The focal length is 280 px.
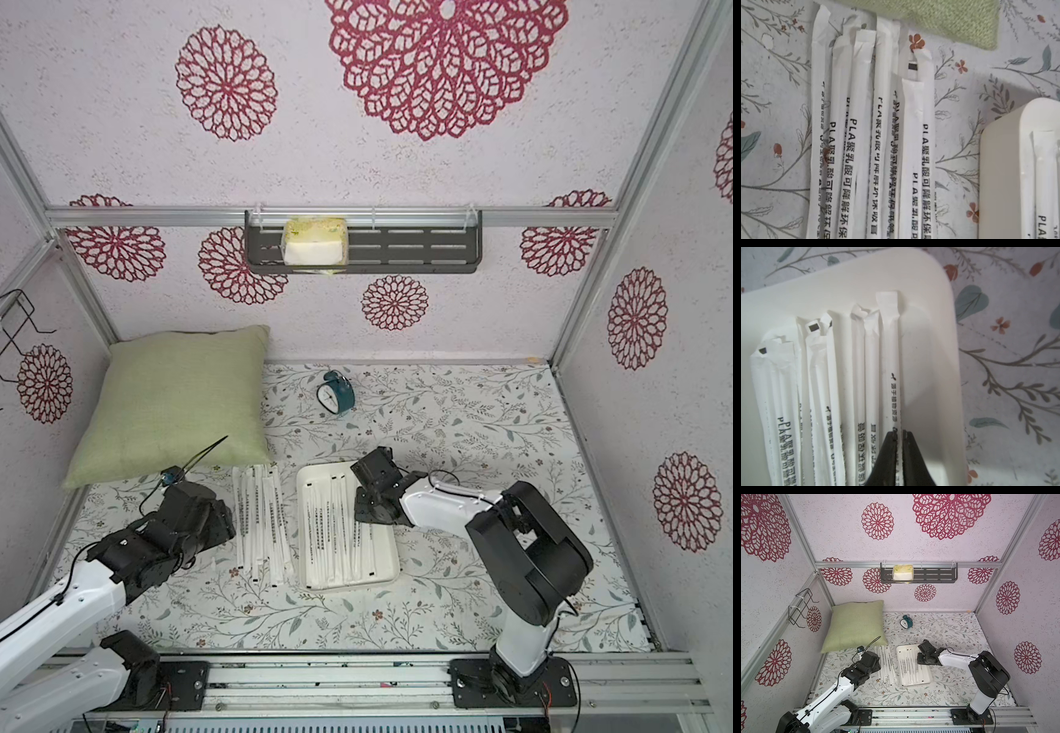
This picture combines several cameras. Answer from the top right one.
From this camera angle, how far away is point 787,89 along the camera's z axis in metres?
0.182

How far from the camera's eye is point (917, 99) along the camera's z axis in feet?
0.734

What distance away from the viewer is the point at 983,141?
0.840 ft

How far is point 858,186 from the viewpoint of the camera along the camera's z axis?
0.616 feet

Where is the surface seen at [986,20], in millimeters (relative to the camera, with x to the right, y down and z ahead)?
(42, -49, 177)

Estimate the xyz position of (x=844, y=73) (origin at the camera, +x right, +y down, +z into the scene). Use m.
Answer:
(-0.041, -0.030, 0.200)

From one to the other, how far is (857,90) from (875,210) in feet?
0.253

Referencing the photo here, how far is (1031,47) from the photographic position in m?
0.312

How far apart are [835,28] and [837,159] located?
0.305 ft

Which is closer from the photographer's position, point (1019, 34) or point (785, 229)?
point (785, 229)

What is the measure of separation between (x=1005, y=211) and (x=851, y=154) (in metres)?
0.114

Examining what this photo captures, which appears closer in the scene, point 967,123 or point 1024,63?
point 967,123

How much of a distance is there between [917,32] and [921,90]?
48 mm

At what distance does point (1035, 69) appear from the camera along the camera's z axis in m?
0.308

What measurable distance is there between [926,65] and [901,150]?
0.239ft

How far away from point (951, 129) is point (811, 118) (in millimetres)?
116

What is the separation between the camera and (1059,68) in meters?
0.325

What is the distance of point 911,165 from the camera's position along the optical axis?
20.5cm

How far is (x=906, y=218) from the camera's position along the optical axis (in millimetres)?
194

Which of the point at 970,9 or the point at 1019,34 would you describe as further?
the point at 1019,34

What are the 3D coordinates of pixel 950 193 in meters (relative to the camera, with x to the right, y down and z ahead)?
(0.035, 0.054, 0.235)

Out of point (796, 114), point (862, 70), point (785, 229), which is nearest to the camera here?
point (785, 229)

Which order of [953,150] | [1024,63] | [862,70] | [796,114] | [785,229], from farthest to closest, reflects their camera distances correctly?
[1024,63], [953,150], [862,70], [796,114], [785,229]
